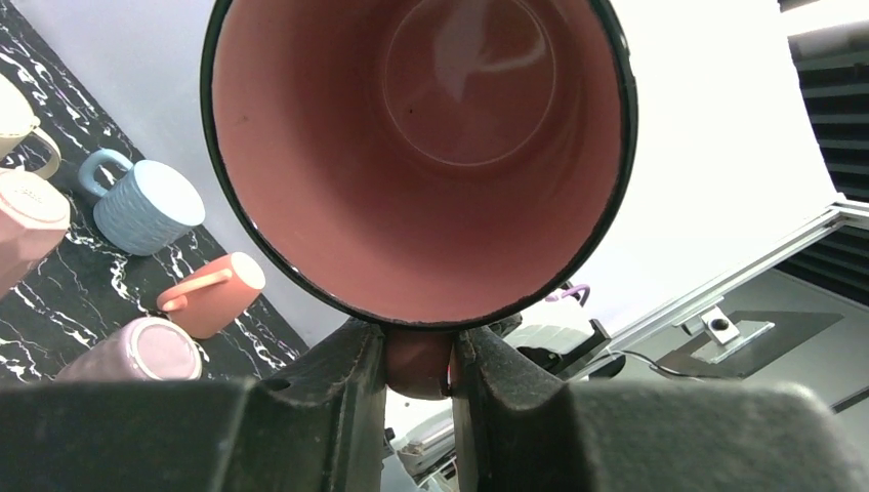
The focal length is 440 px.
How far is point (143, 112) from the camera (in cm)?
72.2
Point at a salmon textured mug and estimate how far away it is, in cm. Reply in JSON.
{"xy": [420, 138], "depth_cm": 15.1}
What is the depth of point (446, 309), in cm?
10.6
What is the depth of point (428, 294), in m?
0.112
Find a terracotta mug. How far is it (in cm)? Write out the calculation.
Location: (212, 296)
Edge pixels: (198, 270), (232, 321)
Size in the image = √((232 − 198)² + (321 − 270)²) = 61 px
Physical size ≈ 8.0 cm
Distance from the camera = focal length × physical size / size in the image = 440 × 8.0 / 61 = 57.7 cm
